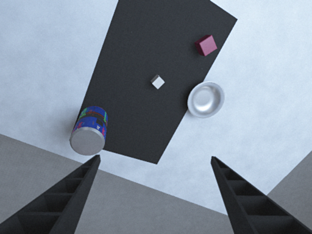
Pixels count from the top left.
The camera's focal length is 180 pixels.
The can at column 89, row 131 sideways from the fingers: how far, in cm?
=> 12.7 cm to the left
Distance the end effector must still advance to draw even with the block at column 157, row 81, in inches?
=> about 11.4 in
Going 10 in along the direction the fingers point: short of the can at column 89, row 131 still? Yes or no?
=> no
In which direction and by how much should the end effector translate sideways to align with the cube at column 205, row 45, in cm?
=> 11.0 cm to the right
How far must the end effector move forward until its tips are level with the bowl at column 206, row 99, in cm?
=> about 33.8 cm
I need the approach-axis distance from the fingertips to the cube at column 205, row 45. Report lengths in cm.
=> about 30.4 cm
